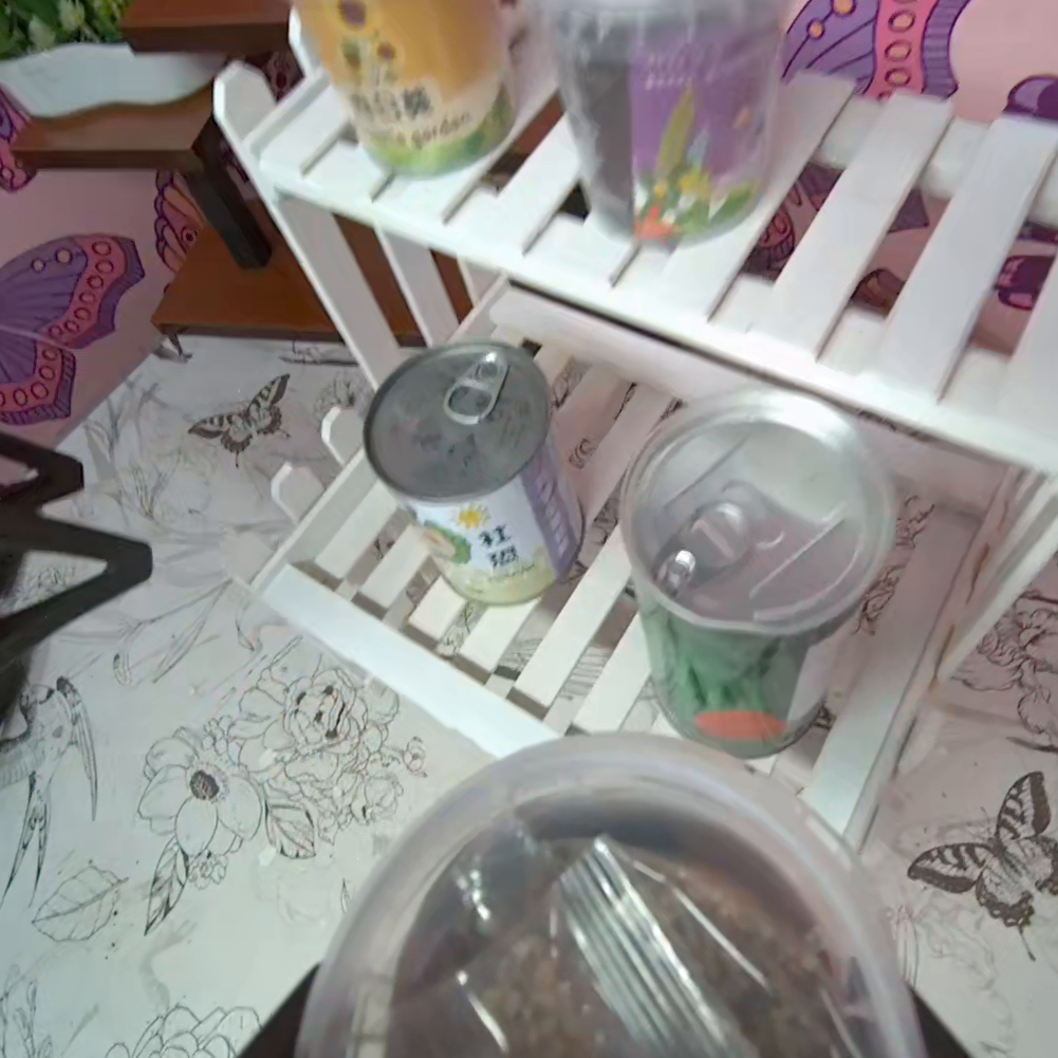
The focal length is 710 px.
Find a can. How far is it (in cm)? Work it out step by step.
Pixel: (460, 440)
Endpoints: (397, 496), (558, 453)
Span in the image = √((558 − 397)² + (496 − 453)²) = 167 px
Real span ≈ 6.2 cm
Distance from the camera = focal length × real span ÷ span in the image = 710 × 6.2 ÷ 167 = 26.4 cm
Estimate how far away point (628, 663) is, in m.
0.312
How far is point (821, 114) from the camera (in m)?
0.221
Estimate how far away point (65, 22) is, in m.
0.453
